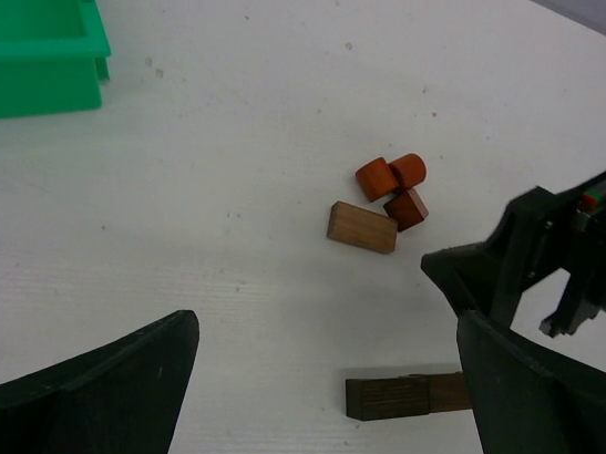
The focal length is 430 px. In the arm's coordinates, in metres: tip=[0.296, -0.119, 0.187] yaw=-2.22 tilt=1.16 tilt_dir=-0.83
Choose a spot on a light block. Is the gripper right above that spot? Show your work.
Light block: at (361, 227)
Going straight down, the gripper lands at: (234, 370)
Error right in the image ≈ 0.096 m
Error up in the image ≈ 0.120 m
Image right, in the arm's axes = (cos(yaw), sin(yaw)) = (cos(-2.22), sin(-2.22)) = (-0.605, -0.797)
Image up, in the arm's axes = (-sin(yaw), cos(yaw)) = (0.797, -0.605)
Move = error right × image right + error up × image up = 0.096 × (-0.605, -0.797) + 0.120 × (0.797, -0.605) = (0.038, -0.149) m
Goal = tip + move = (0.296, -0.119) + (0.038, -0.149) = (0.334, -0.268) m
Length of the move = √(0.038² + (-0.149)²) = 0.154 m
Lined up (within 0.02 m)? 0.154 ≥ 0.02, so no
